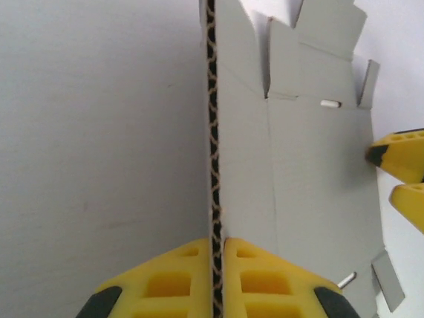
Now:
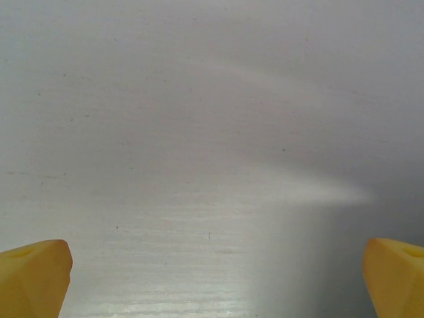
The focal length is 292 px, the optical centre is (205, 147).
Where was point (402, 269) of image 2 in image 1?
on the gripper
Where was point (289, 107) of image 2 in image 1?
[171, 30]
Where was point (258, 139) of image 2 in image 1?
[137, 67]
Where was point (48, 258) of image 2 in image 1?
on the gripper
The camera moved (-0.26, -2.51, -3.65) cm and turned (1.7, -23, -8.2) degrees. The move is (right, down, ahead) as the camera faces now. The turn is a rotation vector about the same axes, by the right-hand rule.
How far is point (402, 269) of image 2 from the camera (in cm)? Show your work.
Match in image 1: it moves with the camera, so can't triangulate
Depth: about 7.5 cm
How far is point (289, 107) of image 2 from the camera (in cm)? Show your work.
Match in image 1: (171, 30)
Lens distortion: small
Without the rotation = (171, 30) rotated by (-1.7, 23, 8.2) degrees = (308, 40)
Disparity in y = 40 - 107 = -67 px
Pixels from centre = 40 - 147 = -107 px
Depth = (focal length * move down - pixels from centre * move ahead) / disparity = (292 * (-2.51) - (-107) * (-3.65)) / (-67) = (-732.92 - 390.55) / (-67) = -1123.47 / (-67) = 16.8 cm
